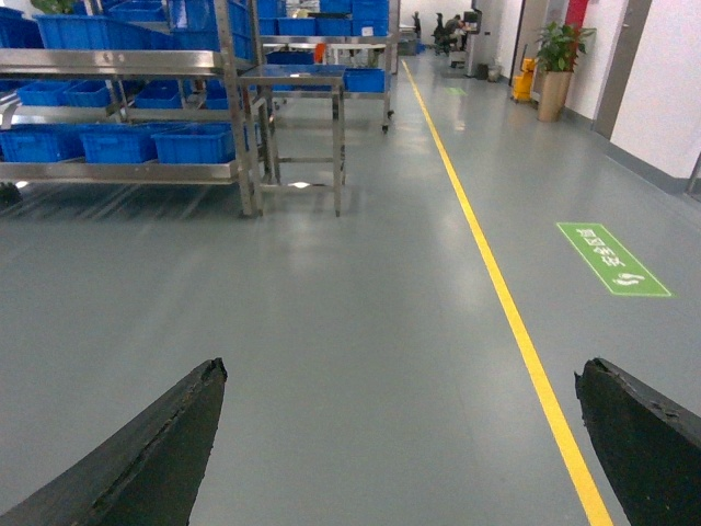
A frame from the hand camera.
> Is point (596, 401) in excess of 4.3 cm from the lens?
Yes.
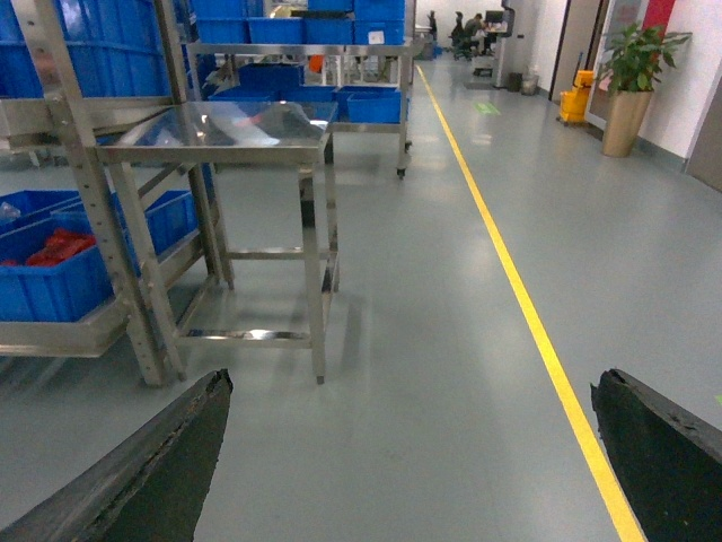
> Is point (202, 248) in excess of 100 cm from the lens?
Yes.
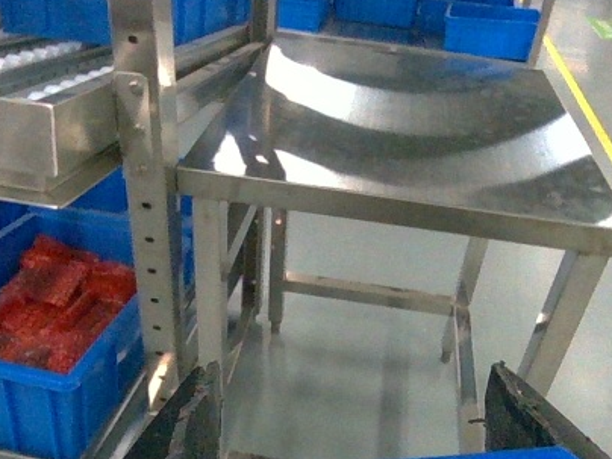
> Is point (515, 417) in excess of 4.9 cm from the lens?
Yes.
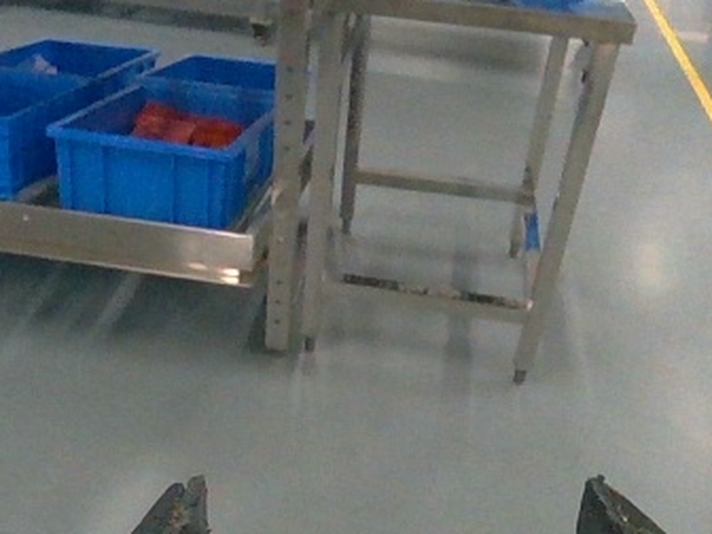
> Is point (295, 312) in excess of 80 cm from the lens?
Yes.
